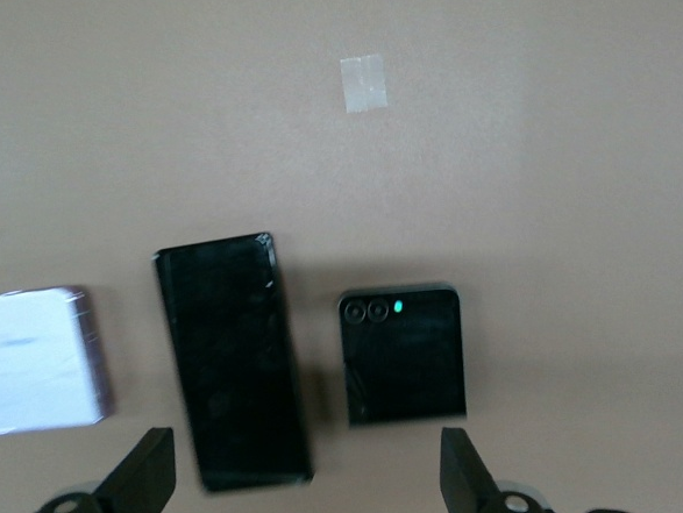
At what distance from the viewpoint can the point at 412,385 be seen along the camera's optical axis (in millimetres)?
265

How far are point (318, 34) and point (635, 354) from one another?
0.271 m

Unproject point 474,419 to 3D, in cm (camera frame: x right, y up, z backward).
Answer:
(8.4, -10.4, -28.4)

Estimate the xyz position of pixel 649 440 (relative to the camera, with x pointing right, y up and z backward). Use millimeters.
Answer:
(197, -118, -285)

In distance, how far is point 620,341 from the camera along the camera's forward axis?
277 mm

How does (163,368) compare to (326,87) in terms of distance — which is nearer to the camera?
(326,87)

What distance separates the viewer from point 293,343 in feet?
0.918

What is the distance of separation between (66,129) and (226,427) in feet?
0.661

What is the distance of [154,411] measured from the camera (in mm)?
286

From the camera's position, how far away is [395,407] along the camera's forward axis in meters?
0.267

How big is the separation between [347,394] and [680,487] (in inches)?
8.95

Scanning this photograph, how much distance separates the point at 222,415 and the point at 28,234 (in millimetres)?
162

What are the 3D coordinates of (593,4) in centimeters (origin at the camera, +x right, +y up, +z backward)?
(14.0, 14.0, -25.4)

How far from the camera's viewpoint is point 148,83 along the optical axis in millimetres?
260

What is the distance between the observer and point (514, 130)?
26.3 cm

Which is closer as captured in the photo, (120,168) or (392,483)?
(120,168)

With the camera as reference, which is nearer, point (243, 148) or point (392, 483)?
point (243, 148)

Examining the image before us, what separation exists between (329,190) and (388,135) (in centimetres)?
4.6

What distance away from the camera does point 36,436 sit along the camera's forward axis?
11.34 inches

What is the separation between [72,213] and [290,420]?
0.182 metres

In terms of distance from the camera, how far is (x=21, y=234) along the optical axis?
27.1 centimetres
